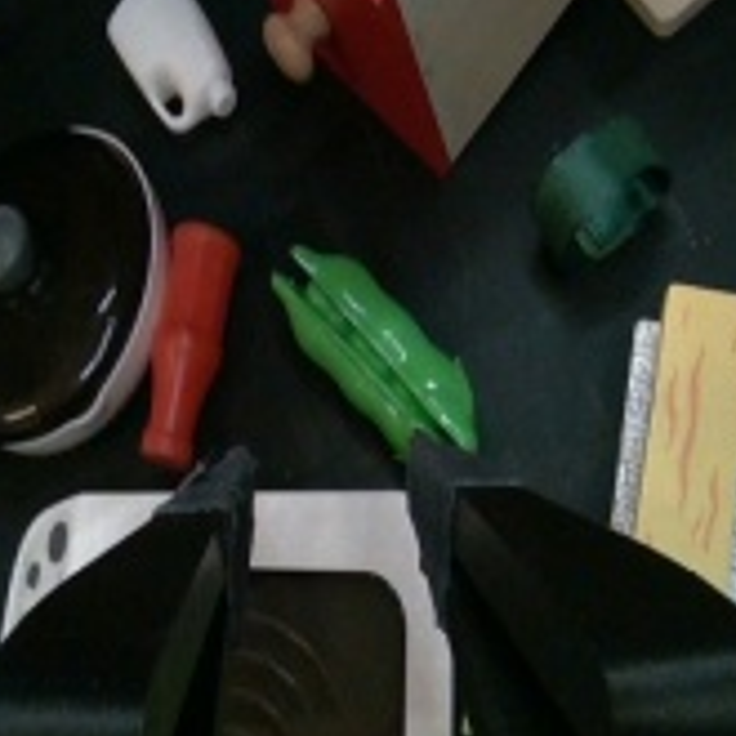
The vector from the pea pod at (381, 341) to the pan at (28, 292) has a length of fifteen centimetres.
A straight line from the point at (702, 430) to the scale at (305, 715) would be fifteen centimetres long.
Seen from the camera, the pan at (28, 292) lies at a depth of twenty-eight centimetres.
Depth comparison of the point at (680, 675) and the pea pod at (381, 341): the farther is the pea pod at (381, 341).
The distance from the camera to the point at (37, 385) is twenty-seven centimetres.
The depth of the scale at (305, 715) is twenty-five centimetres.
